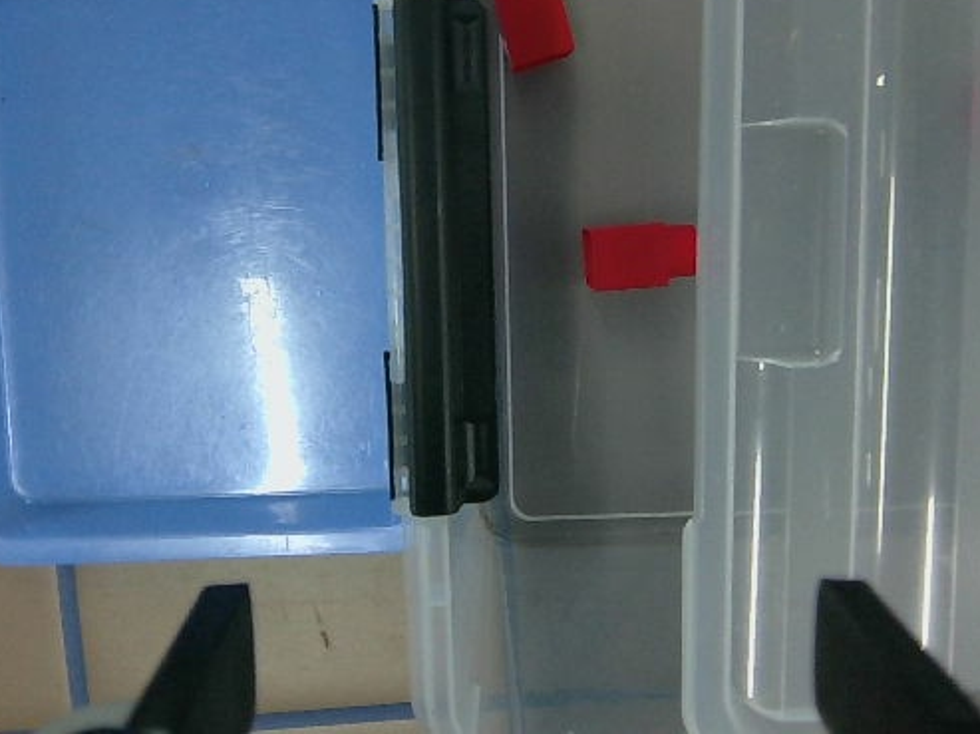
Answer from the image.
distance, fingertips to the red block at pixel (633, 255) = 30.0 cm
